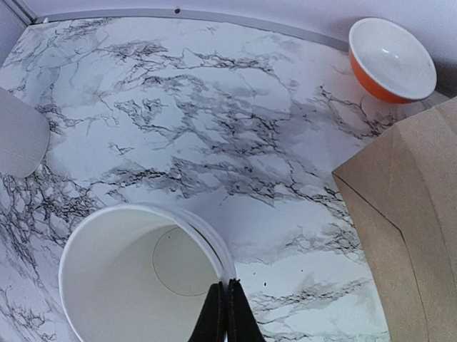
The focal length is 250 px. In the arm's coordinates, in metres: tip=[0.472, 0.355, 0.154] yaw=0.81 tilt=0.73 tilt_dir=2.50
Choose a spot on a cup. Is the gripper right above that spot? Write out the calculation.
Cup: at (24, 128)
Spot straight below the gripper: (239, 260)
Gap right in the image ≈ -0.266 m
Gap up in the image ≈ 0.143 m
Image right, in the arm's axes = (cos(yaw), sin(yaw)) = (cos(0.81), sin(0.81)) = (0.689, 0.724)
Image up, in the arm's axes = (-sin(yaw), cos(yaw)) = (-0.724, 0.689)
Move = gap right × image right + gap up × image up = -0.266 × (0.689, 0.724) + 0.143 × (-0.724, 0.689) = (-0.287, -0.094) m
Goal = tip + move = (0.472, 0.355) + (-0.287, -0.094) = (0.185, 0.261) m
Length of the move = √((-0.287)² + (-0.094)²) = 0.302 m
Lined up (within 0.02 m)? 0.302 ≥ 0.02, so no
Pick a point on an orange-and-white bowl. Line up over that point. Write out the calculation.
Orange-and-white bowl: at (393, 65)
Spot straight below the gripper: (239, 260)
Gap right in the image ≈ 0.203 m
Gap up in the image ≈ 0.213 m
Image right, in the arm's axes = (cos(yaw), sin(yaw)) = (cos(0.81), sin(0.81)) = (0.689, 0.724)
Image up, in the arm's axes = (-sin(yaw), cos(yaw)) = (-0.724, 0.689)
Move = gap right × image right + gap up × image up = 0.203 × (0.689, 0.724) + 0.213 × (-0.724, 0.689) = (-0.014, 0.294) m
Goal = tip + move = (0.472, 0.355) + (-0.014, 0.294) = (0.458, 0.649) m
Length of the move = √((-0.014)² + 0.294²) = 0.294 m
Lined up before the move (within 0.02 m)? 0.294 ≥ 0.02, so no
